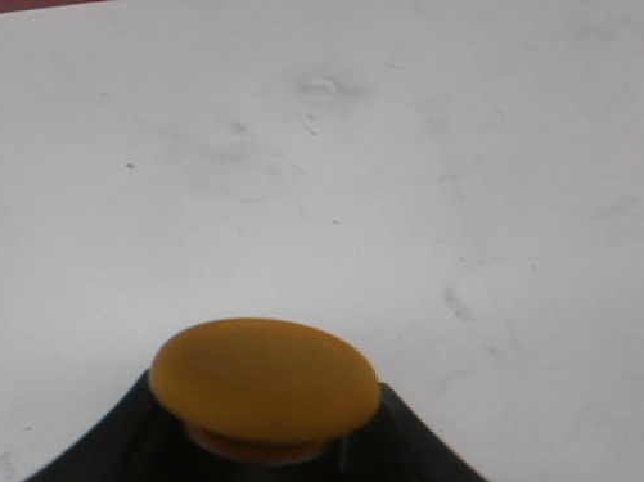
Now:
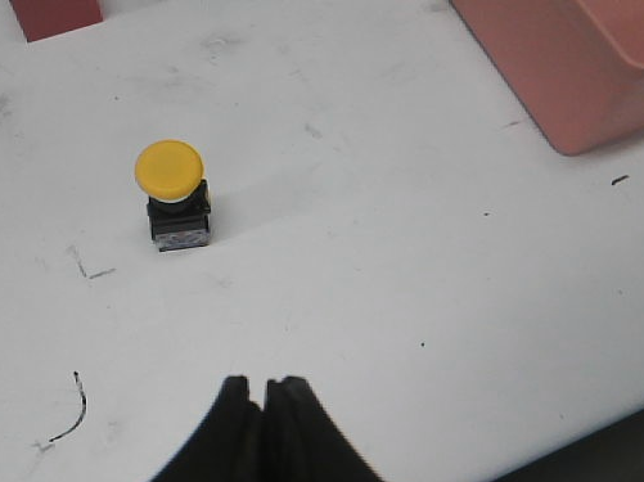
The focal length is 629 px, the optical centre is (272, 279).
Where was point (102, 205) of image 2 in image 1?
[65, 383]
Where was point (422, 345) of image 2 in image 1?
out of view
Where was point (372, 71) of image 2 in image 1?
[580, 203]
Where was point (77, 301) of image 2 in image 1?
out of view
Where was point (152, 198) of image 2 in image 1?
out of view
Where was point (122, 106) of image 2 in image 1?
[136, 184]
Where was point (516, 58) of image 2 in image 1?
out of view
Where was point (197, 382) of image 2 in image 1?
out of view
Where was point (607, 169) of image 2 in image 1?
out of view
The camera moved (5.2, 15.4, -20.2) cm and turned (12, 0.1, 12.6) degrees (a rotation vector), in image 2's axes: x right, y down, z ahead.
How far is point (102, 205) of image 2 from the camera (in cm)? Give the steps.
Same point in image 1: (65, 383)
Lens distortion: small
Corrected for the turn = (65, 383) rotated by (-12, -0.1, -12.6) degrees = (94, 572)
Shift in y = 572 - 205 = 367 px
Pixels from centre = 572 - 279 = 293 px
Depth = (focal length * move down - pixels from centre * move ahead) / shift = (629 * 15.4 - 293 * (-20.2)) / 367 = (9686.6 - (-5918.6)) / 367 = 15605.2 / 367 = 42.5 cm
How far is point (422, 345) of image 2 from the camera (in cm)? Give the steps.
Same point in image 1: out of view, so can't triangulate
Depth by eye ≈ 39.0 cm
